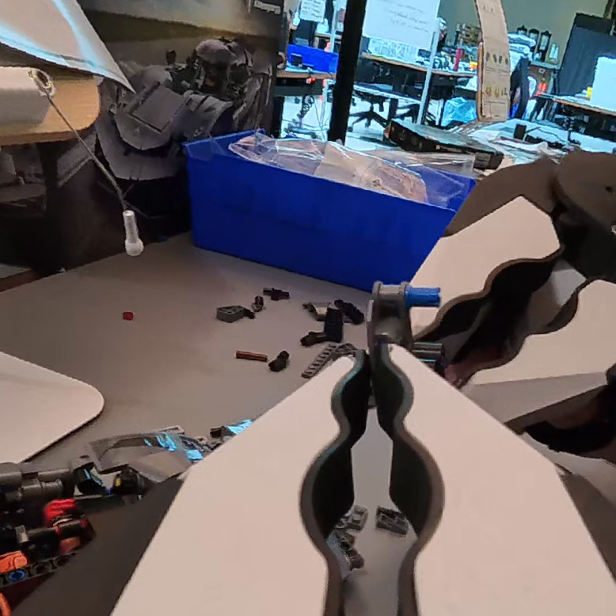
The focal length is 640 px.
Identify whichever of the spot at pixel column 529, row 242 and the spot at pixel column 279, row 393 lies farther from the camera.
the spot at pixel column 279, row 393

Calculate the distance from the spot at pixel column 118, row 11 to the spot at pixel column 525, row 232.
approx. 19.1 inches

Quick sanity check: the spot at pixel column 442, row 468 more than 2 inches out from the camera? Reply YES or NO.
YES

Can you see whether the spot at pixel column 525, row 232 or the spot at pixel column 118, row 11 is farther from the camera?
the spot at pixel column 118, row 11

which one is more distant the spot at pixel column 260, row 602 or the spot at pixel column 245, row 233
the spot at pixel column 245, row 233

